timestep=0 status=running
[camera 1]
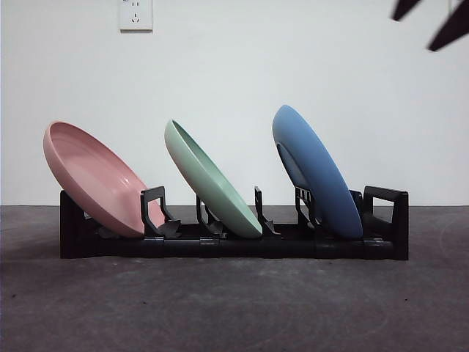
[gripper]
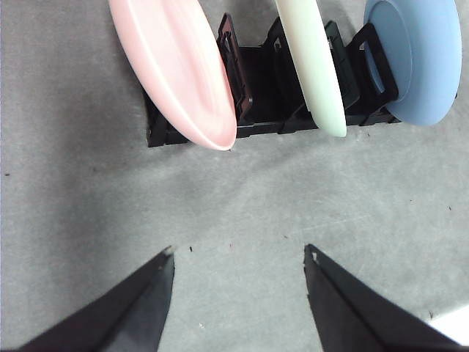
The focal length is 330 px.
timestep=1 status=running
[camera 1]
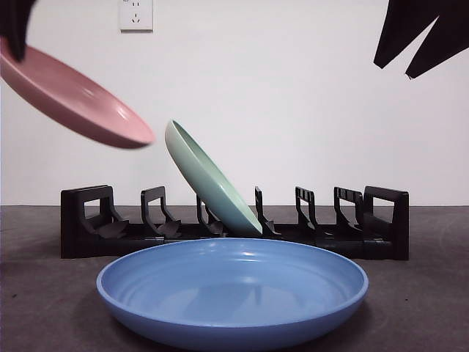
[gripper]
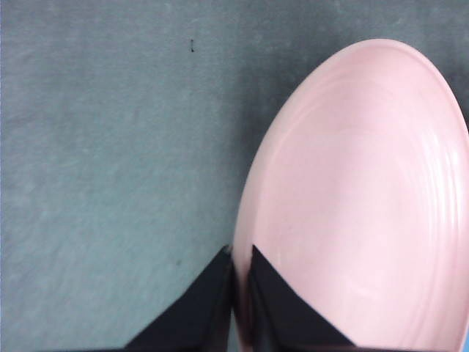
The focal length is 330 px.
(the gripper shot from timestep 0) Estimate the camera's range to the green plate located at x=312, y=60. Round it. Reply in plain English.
I'd estimate 28 centimetres.
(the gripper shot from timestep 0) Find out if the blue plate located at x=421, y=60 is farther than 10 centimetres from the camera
yes
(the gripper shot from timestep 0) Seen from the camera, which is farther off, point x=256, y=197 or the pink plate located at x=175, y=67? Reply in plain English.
It's point x=256, y=197.
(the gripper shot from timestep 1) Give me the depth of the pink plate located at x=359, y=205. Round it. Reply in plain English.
Its depth is about 19 centimetres.
